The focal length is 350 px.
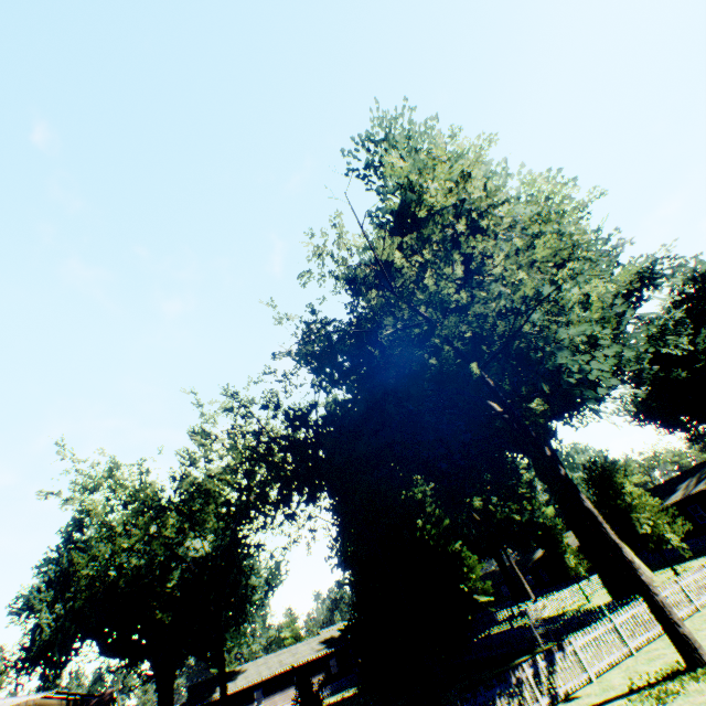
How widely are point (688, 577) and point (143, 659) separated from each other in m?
44.7

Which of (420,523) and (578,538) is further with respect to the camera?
(420,523)

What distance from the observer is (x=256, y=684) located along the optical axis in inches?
1773

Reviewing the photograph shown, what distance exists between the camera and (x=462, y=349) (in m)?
16.9

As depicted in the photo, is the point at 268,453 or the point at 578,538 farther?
the point at 578,538

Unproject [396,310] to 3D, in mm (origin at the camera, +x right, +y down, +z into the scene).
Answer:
(2122, -2068, 17188)

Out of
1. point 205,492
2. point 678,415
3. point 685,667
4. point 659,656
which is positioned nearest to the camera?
point 685,667

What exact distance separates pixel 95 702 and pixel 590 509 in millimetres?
72872

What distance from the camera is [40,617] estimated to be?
3294 centimetres

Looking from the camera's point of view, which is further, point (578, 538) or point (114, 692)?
point (114, 692)

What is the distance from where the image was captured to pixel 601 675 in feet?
42.9

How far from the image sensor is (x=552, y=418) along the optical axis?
3259cm

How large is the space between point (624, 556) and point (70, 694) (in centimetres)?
3153

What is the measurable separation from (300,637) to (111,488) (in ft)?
181

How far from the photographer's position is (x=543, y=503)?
210 ft

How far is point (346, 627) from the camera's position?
2798 cm

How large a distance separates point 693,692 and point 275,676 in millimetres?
53172

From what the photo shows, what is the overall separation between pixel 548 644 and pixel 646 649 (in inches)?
383

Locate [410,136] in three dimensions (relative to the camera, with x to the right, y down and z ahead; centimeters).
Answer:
(430, -1608, 2619)

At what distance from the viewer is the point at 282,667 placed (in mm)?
46000

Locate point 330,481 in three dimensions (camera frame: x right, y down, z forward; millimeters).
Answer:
(-1377, 7827, 21500)

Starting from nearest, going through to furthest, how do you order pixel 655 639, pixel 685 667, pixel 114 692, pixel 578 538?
pixel 685 667 < pixel 655 639 < pixel 578 538 < pixel 114 692

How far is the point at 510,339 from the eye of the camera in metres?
14.2
